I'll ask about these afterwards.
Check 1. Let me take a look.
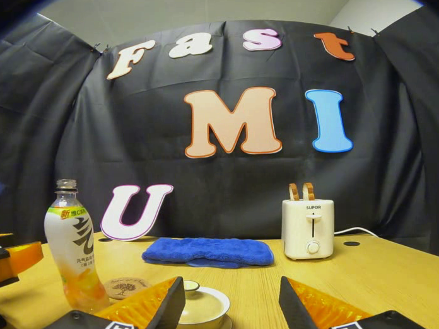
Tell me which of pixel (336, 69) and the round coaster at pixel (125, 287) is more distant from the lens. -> Pixel (336, 69) is more distant.
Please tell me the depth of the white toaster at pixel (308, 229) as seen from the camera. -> Approximately 43.0 centimeters.
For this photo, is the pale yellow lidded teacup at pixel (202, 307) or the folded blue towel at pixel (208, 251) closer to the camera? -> The pale yellow lidded teacup is closer to the camera.
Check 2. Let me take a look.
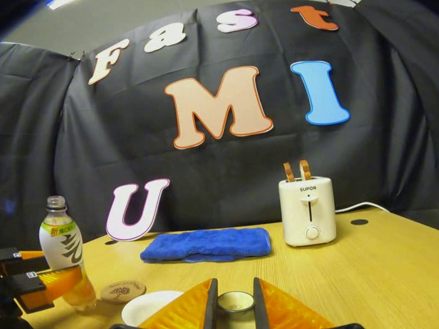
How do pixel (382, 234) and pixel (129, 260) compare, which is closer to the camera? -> Pixel (382, 234).
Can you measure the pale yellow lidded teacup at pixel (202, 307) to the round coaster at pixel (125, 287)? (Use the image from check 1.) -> Straight line: 20.4 centimeters.
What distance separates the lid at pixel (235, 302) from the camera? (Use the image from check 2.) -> Close to 10.2 centimeters.
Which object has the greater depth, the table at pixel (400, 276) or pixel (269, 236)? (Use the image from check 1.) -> Pixel (269, 236) is the more distant one.
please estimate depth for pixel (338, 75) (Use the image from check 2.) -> Somewhere near 65.9 centimeters.
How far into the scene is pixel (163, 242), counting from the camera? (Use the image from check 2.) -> Roughly 53.4 centimeters from the viewpoint.
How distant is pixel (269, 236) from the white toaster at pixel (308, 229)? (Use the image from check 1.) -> I'd say 34.8 centimeters.
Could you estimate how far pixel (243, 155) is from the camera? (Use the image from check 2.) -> 76.6 centimeters or so.
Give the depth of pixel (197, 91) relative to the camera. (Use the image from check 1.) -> Depth: 91.8 centimeters.
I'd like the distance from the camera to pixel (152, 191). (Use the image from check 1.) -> Somewhere near 84.9 centimeters.
